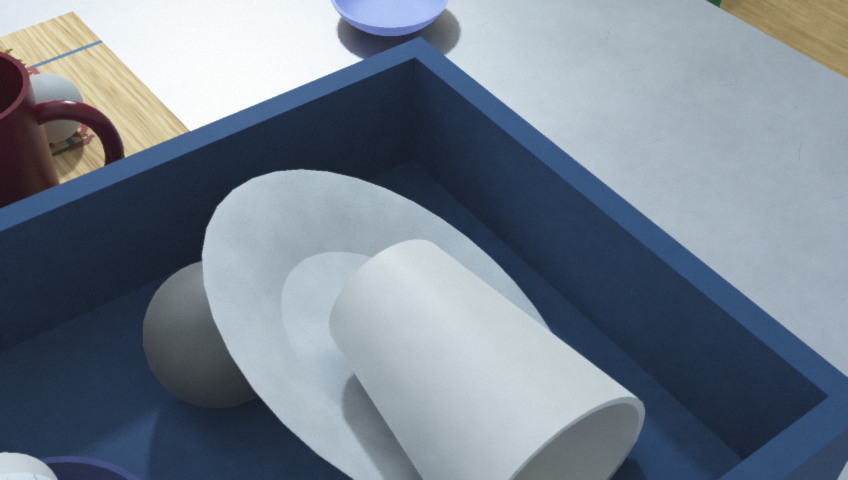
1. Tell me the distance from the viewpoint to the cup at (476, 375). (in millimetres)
approximately 375 mm
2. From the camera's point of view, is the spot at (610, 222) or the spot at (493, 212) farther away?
the spot at (493, 212)
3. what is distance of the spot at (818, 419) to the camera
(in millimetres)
approximately 416 mm
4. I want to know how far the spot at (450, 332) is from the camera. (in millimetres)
approximately 389 mm
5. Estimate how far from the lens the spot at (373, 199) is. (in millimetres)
approximately 532 mm
